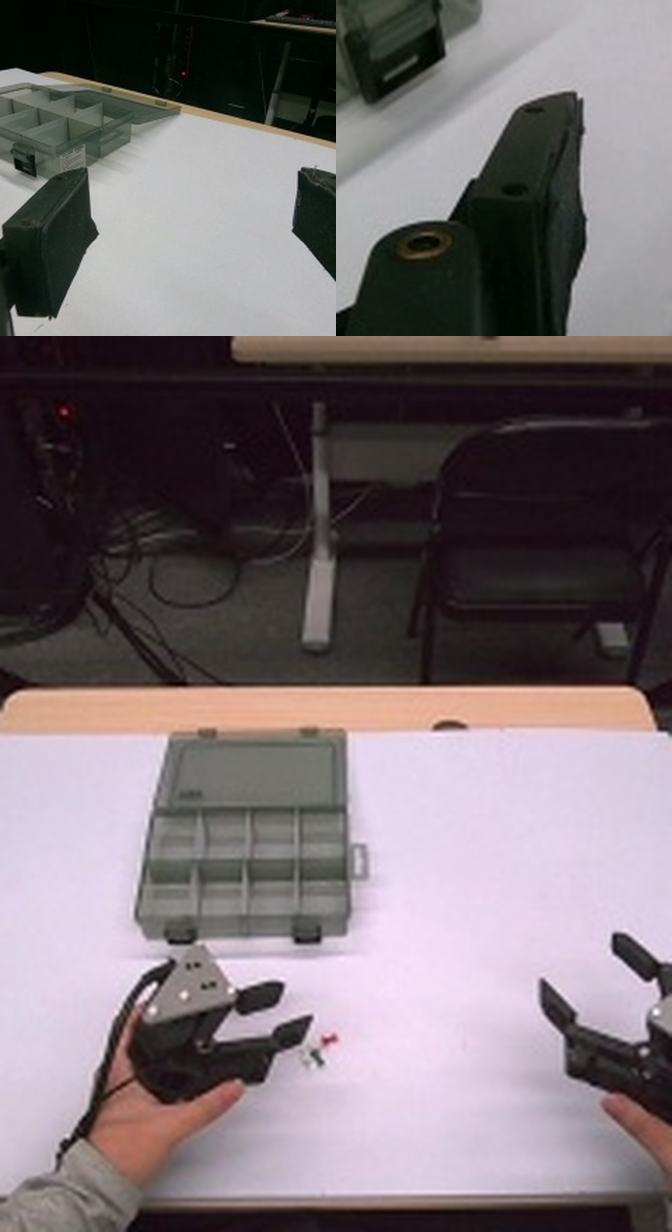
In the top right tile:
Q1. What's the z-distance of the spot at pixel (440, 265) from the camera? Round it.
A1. Somewhere near 0.07 m.

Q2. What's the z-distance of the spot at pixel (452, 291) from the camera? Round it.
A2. Somewhere near 0.07 m.

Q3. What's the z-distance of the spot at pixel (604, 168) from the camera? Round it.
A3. Somewhere near 0.17 m.

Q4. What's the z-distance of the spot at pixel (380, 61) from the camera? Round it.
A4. Somewhere near 0.17 m.

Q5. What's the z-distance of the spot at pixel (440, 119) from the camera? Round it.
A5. Somewhere near 0.19 m.

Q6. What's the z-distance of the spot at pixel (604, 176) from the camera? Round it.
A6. Somewhere near 0.17 m.

